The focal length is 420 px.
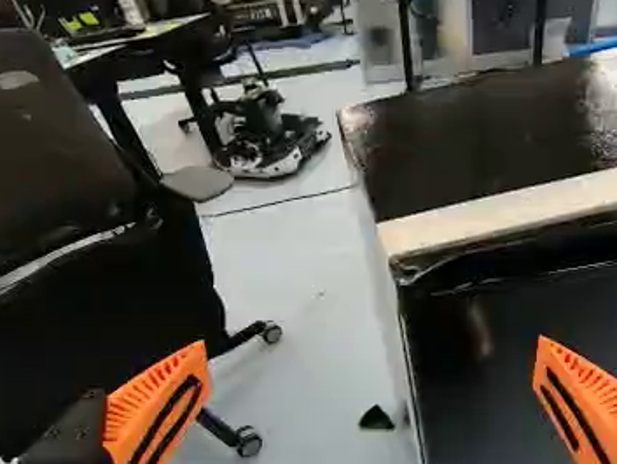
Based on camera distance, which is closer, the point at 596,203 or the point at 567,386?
the point at 567,386

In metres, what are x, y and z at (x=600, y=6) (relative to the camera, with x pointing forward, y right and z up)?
(2.647, 1.972, 1.538)

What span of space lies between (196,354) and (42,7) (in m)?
2.16

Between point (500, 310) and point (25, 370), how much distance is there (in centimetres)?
81.9

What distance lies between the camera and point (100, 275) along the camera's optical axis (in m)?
0.97

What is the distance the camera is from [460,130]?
0.45 m

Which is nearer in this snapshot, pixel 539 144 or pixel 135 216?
pixel 539 144

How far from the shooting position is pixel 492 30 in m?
2.96

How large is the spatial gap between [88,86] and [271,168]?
88.9 cm

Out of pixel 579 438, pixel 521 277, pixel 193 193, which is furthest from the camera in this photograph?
pixel 193 193

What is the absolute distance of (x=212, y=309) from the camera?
0.81m

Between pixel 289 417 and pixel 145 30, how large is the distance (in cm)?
186.4

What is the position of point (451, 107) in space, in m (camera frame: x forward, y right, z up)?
(0.512, 0.180, 0.155)

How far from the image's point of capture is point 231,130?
285.7 centimetres

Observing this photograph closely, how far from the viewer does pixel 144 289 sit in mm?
898

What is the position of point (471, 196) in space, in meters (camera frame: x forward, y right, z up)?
(0.342, 0.138, 0.030)

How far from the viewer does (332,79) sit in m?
4.14

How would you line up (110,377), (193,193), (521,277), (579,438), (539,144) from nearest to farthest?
(579,438) → (521,277) → (539,144) → (110,377) → (193,193)

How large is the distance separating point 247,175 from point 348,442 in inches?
70.81

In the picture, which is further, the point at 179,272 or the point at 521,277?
the point at 179,272

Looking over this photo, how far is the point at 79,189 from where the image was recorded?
34.65 inches

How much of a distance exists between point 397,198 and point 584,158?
0.571 ft

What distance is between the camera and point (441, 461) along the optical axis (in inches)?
16.12
